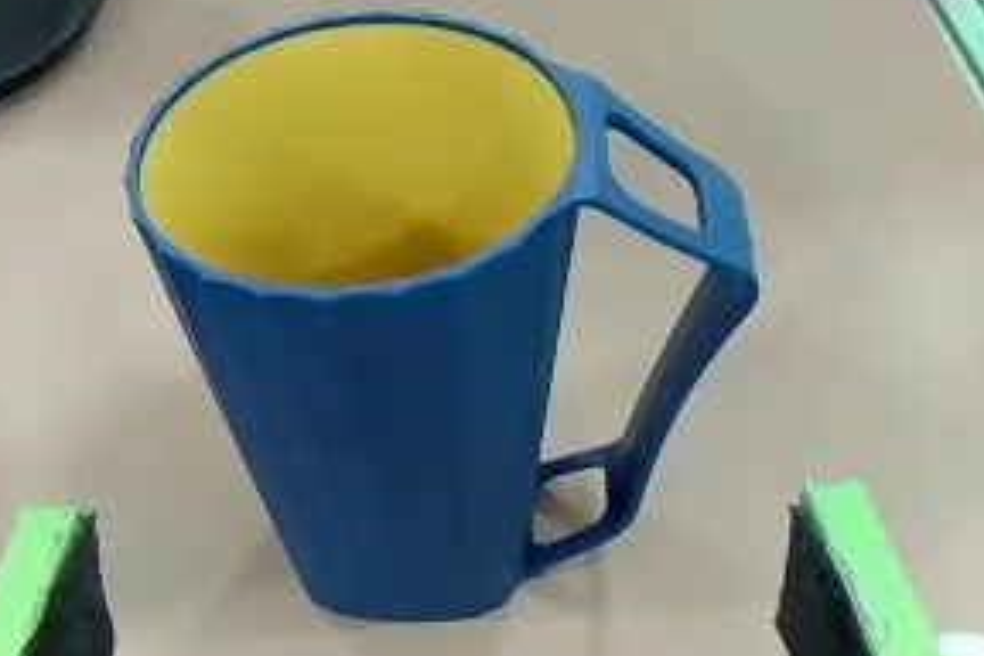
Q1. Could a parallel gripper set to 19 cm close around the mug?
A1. yes

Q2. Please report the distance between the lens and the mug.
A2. 18.6 cm

